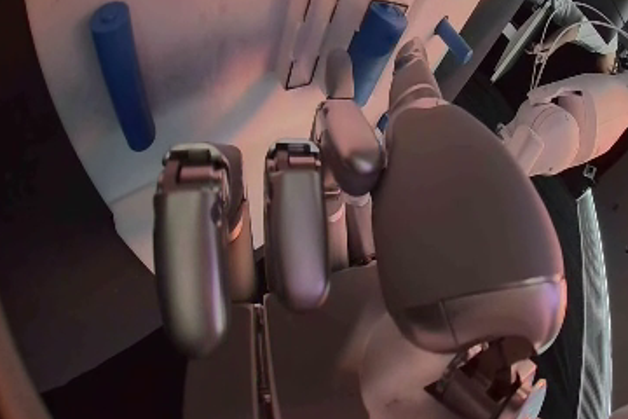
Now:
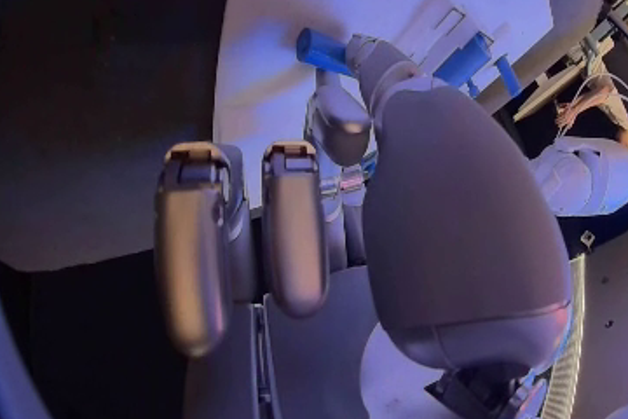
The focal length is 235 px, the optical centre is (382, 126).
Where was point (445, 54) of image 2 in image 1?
[345, 41]
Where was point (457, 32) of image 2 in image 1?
[345, 9]
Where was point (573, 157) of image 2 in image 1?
[552, 107]
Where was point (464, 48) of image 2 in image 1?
[362, 25]
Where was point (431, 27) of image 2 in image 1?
[303, 18]
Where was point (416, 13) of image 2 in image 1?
[281, 9]
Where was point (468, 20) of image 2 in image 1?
out of view
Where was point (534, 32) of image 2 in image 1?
out of view
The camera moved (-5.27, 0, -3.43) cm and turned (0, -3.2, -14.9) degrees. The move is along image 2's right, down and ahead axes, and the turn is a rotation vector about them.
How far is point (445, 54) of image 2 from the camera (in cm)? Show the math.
Same point in image 1: (345, 41)
Lens distortion: too large to triangulate
Estimated depth ≈ 17.3 cm
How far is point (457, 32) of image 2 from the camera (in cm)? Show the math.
Same point in image 1: (345, 9)
Lens distortion: too large to triangulate
Estimated depth ≈ 15.6 cm
